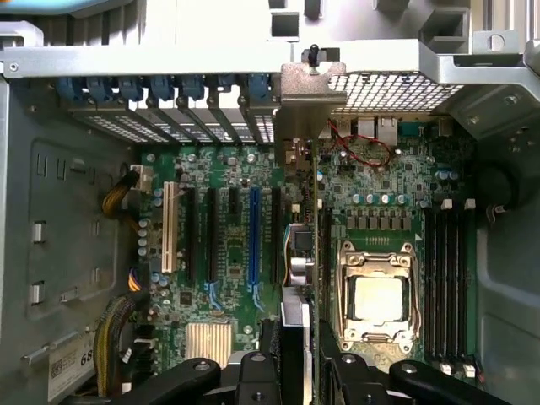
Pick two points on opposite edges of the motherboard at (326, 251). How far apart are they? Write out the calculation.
Actual span ≈ 31.6 cm
Edge pixels: (138, 251), (473, 251)
Apparent span = 473 - 138 = 335 px
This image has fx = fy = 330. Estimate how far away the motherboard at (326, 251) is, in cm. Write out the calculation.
Distance from the camera = focal length · actual span / apparent span = 330 · 31.6 / 335 = 31.1 cm
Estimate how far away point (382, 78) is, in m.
0.212
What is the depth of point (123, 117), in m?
0.239
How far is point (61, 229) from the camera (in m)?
0.230
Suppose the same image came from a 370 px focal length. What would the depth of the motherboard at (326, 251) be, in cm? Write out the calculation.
Distance from the camera = focal length · actual span / apparent span = 370 · 31.6 / 335 = 34.9 cm
